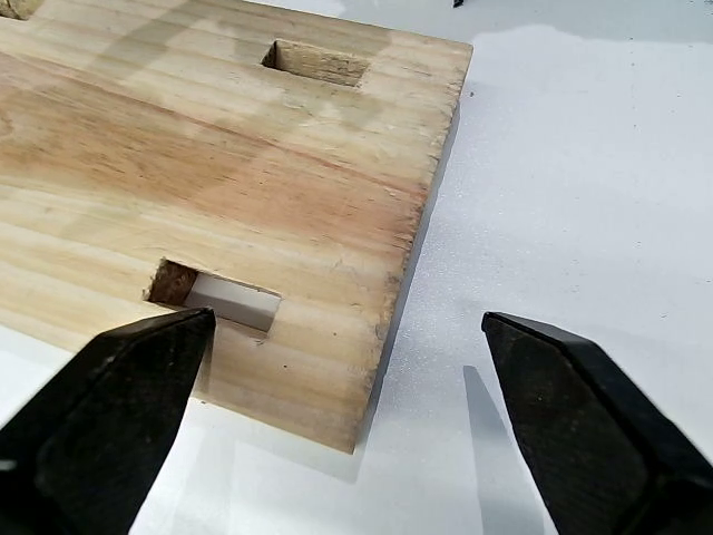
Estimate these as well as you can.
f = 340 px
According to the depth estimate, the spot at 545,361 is 7.0 cm from the camera.
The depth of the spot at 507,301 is 12.7 cm.
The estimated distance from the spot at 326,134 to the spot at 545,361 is 10.0 cm.
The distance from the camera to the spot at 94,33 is 13.9 cm.
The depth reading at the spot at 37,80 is 12.9 cm.
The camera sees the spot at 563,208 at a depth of 13.9 cm.
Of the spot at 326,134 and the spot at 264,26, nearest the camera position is the spot at 326,134.
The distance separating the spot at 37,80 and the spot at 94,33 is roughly 3.1 cm.
